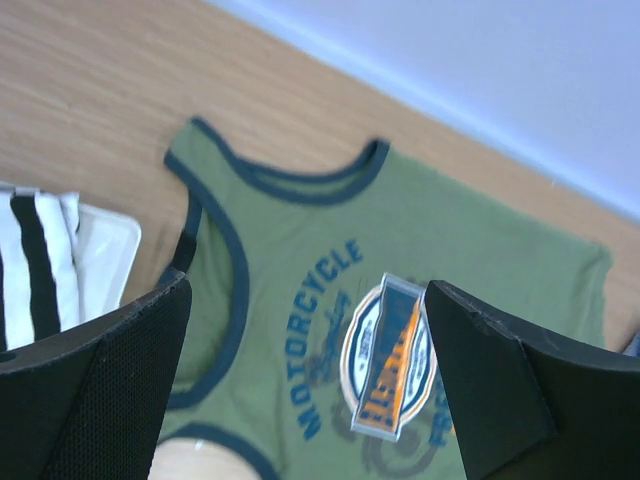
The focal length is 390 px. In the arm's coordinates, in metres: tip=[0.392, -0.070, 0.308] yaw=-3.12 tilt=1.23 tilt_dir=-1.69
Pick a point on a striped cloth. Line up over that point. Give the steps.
Striped cloth: at (38, 220)
Spot straight below the gripper: (208, 341)
Gap right in the image: about -0.152 m
Gap up in the image: about 0.087 m
Image right, in the arm's axes = (cos(yaw), sin(yaw)) = (cos(-3.12), sin(-3.12)) = (-1.000, -0.022)
Image up, in the arm's axes = (-sin(yaw), cos(yaw)) = (0.022, -1.000)
Move = gap right * image right + gap up * image up = -0.152 * (-1.000, -0.022) + 0.087 * (0.022, -1.000) = (0.154, -0.084) m
Goal = tip + move = (0.392, -0.070) + (0.154, -0.084) = (0.546, -0.154) m
Length of the move = sqrt(0.154^2 + (-0.084)^2) = 0.175 m
Already lined up (within 0.02 m)? 0.175 >= 0.02, so no
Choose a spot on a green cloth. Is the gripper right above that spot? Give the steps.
Green cloth: at (285, 254)
Spot straight below the gripper: (208, 341)
Gap right in the image: about 0.075 m
Gap up in the image: about 0.097 m
Image right, in the arm's axes = (cos(yaw), sin(yaw)) = (cos(-3.12), sin(-3.12)) = (-1.000, -0.022)
Image up, in the arm's axes = (-sin(yaw), cos(yaw)) = (0.022, -1.000)
Move = gap right * image right + gap up * image up = 0.075 * (-1.000, -0.022) + 0.097 * (0.022, -1.000) = (-0.073, -0.099) m
Goal = tip + move = (0.392, -0.070) + (-0.073, -0.099) = (0.319, -0.169) m
Length of the move = sqrt((-0.073)^2 + (-0.099)^2) = 0.123 m
Lined up (within 0.02 m)? 0.123 >= 0.02, so no
